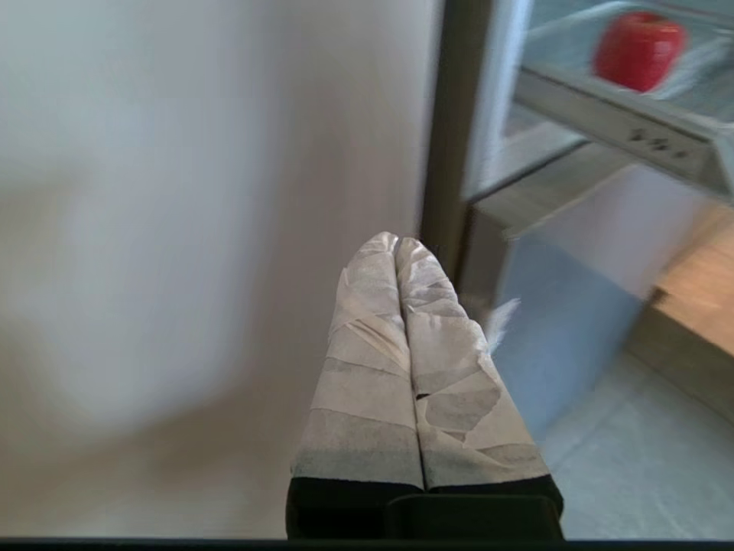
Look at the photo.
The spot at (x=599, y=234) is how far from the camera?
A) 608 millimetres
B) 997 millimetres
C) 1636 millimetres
A
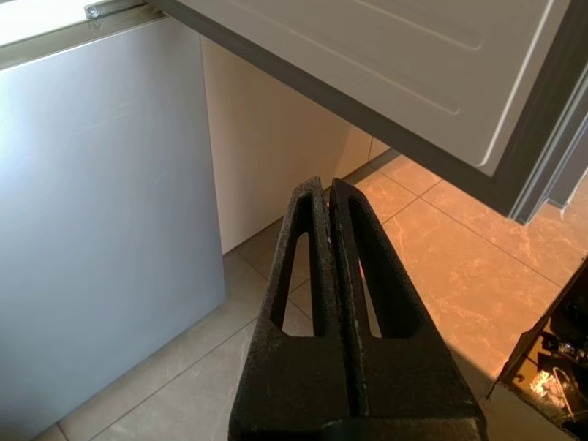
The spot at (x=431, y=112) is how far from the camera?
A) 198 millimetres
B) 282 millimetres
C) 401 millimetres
C
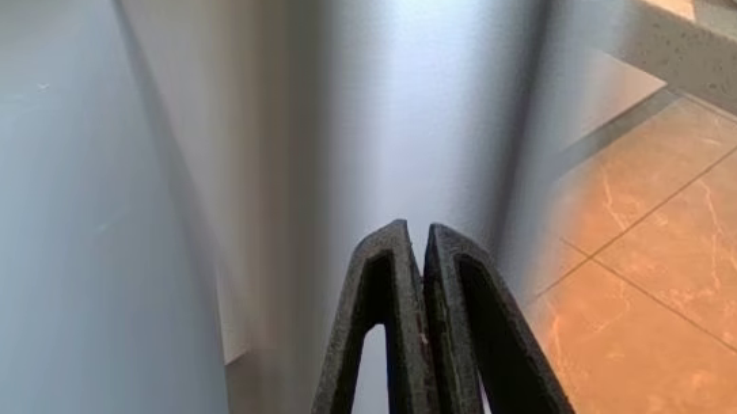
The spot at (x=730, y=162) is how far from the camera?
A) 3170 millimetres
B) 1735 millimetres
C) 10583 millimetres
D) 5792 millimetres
B
